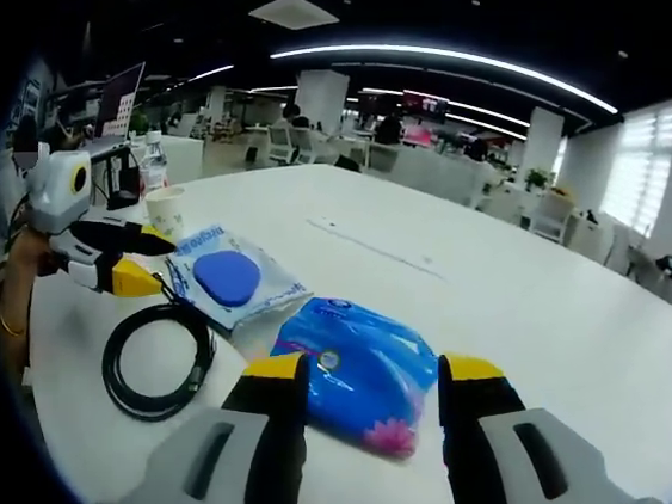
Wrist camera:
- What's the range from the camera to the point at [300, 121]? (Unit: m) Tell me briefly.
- 3.10 m from the camera.
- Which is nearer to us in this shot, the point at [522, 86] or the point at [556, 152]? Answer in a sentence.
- The point at [522, 86] is nearer.
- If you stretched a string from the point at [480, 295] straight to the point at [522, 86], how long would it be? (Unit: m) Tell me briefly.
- Estimated: 5.54 m.
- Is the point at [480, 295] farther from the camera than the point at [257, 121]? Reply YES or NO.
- NO
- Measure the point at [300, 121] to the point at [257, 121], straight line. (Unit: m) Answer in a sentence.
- The distance is about 2.61 m.
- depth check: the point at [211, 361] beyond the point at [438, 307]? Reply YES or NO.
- NO
